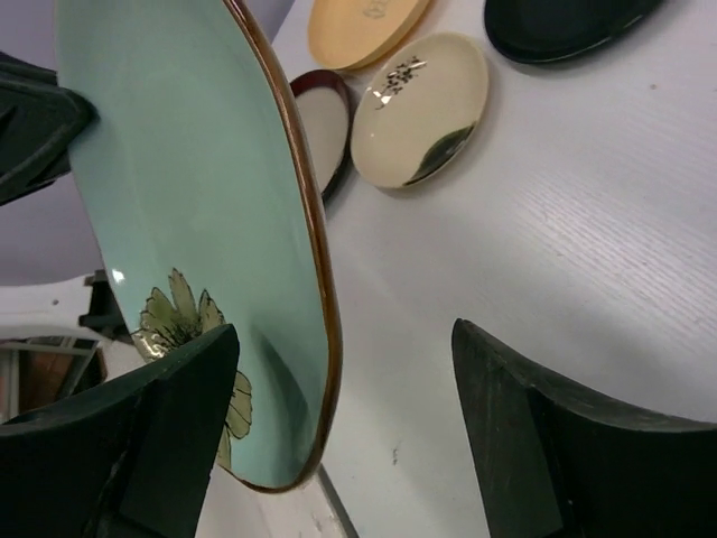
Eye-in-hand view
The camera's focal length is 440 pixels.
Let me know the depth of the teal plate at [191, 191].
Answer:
about 0.159 metres
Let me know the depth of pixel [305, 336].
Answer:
about 0.118 metres
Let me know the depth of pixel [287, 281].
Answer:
about 0.121 metres
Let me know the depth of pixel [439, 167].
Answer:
about 0.373 metres
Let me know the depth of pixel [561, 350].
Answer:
about 0.284 metres
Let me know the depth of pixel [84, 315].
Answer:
about 0.468 metres
